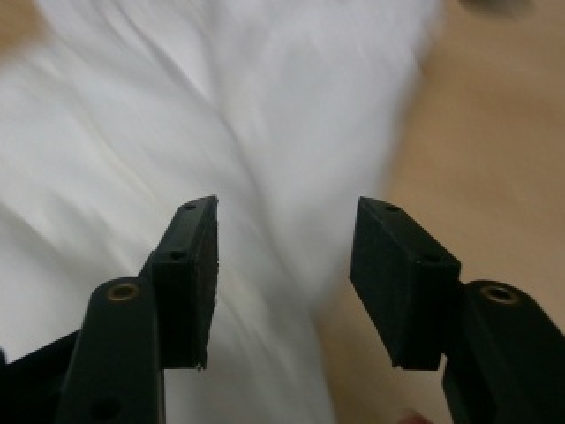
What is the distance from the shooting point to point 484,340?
63 millimetres

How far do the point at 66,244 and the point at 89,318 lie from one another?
134 mm

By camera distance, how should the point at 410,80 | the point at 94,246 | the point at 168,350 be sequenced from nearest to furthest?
1. the point at 168,350
2. the point at 94,246
3. the point at 410,80

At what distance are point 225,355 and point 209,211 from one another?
7.6 cm

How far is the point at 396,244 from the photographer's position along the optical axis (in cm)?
8.2

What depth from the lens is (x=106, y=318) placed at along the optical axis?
0.197 ft

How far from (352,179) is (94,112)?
0.516 ft

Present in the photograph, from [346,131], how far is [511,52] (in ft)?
0.445

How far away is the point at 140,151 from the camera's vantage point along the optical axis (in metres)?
0.208

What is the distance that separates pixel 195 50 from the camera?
26.3 cm

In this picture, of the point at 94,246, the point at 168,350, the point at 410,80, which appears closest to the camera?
the point at 168,350

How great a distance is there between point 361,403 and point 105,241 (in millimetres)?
129

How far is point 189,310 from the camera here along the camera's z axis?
0.244 ft

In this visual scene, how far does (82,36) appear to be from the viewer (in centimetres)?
27.4

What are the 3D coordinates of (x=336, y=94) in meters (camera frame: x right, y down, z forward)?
(0.033, -0.073, 0.241)

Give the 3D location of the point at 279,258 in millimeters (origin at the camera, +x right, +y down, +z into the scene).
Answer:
(-2, 21, 171)

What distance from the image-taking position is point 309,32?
274 millimetres

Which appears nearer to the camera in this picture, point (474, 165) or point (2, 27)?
point (474, 165)

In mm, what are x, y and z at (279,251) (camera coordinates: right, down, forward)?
(-2, 18, 174)

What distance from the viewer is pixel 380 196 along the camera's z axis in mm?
198

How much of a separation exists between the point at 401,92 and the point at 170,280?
21.3 cm

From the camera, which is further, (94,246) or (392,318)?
(94,246)

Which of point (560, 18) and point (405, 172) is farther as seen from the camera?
point (560, 18)
